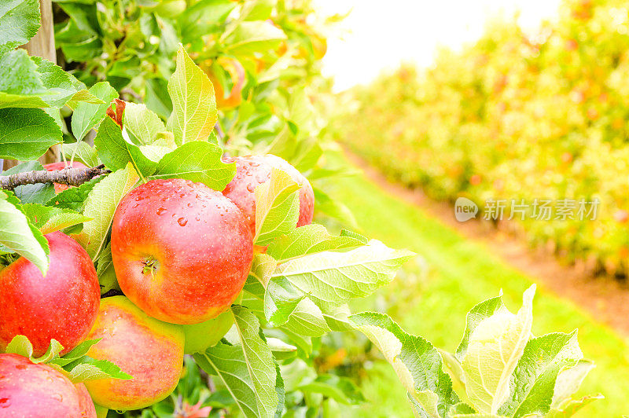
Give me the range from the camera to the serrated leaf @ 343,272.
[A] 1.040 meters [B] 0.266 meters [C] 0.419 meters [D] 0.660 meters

[C] 0.419 meters

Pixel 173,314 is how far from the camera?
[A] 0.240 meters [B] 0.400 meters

[B] 0.400 meters

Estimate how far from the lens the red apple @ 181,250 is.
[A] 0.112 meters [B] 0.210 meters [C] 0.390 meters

[C] 0.390 meters

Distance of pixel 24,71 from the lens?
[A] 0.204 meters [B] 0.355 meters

[B] 0.355 meters

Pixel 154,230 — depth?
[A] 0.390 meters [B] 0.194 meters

[A] 0.390 meters

